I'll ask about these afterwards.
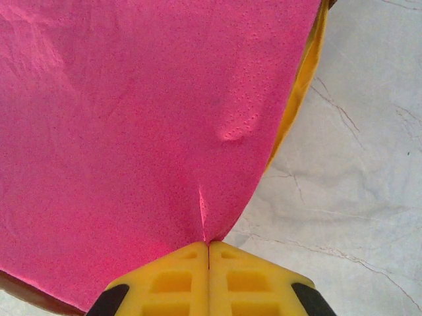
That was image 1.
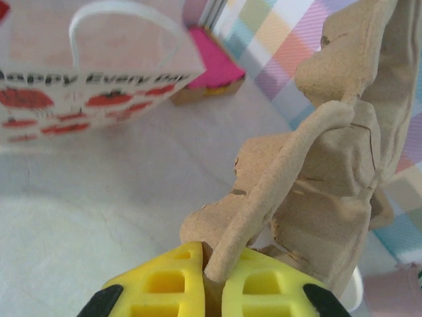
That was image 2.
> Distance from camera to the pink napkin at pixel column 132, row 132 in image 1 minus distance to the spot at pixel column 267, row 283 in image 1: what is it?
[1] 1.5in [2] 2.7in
[1] 1.5in
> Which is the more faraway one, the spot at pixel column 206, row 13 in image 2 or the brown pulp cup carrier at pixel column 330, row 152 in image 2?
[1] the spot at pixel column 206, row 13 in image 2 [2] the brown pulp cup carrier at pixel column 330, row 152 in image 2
[1] the spot at pixel column 206, row 13 in image 2
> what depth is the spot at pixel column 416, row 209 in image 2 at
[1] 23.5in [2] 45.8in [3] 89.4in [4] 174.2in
[1] 23.5in
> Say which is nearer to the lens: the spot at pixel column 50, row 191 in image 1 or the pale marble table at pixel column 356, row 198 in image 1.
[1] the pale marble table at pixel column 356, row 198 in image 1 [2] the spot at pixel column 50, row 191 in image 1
[2] the spot at pixel column 50, row 191 in image 1
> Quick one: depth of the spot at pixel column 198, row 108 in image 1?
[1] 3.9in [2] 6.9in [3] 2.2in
[1] 3.9in
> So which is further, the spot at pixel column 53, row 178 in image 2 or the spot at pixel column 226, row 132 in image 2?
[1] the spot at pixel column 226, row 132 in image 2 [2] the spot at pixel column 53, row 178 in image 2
[1] the spot at pixel column 226, row 132 in image 2
